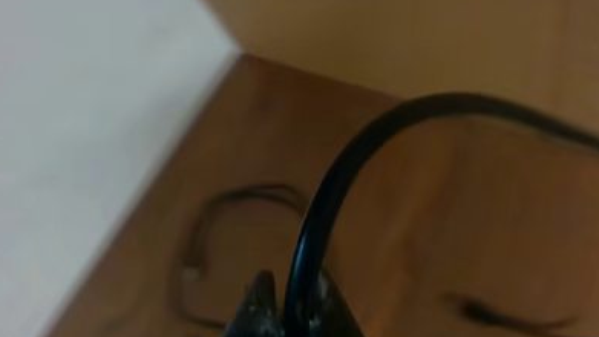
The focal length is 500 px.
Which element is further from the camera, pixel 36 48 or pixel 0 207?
pixel 0 207

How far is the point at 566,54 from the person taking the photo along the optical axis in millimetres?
385

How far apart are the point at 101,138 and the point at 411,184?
1.140 ft

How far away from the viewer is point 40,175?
51.0 centimetres

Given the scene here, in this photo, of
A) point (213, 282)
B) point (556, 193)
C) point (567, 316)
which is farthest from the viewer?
point (213, 282)

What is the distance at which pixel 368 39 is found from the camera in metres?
0.512

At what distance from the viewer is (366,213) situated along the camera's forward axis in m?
0.541

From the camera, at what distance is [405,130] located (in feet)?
1.874

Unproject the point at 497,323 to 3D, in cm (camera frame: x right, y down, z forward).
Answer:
(17.3, 13.6, 45.0)

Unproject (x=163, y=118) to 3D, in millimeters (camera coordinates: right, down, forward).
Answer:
(-172, -63, 616)

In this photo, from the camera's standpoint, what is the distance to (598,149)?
471mm

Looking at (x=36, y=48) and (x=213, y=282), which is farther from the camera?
(x=213, y=282)

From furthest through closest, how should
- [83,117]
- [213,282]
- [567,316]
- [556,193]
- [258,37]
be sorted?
[258,37] > [213,282] > [83,117] > [556,193] > [567,316]

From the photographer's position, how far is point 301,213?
1.868ft

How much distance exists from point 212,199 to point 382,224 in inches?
8.56

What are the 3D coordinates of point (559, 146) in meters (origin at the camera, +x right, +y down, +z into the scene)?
(0.257, -0.023, 0.498)

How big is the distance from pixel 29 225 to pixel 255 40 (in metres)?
0.353

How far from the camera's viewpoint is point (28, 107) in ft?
1.555

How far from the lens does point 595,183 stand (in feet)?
1.561

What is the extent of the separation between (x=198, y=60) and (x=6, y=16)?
0.783 ft

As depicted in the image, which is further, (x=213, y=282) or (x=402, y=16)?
(x=213, y=282)

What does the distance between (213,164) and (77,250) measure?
0.634 feet

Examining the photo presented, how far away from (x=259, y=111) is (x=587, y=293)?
1.369 ft
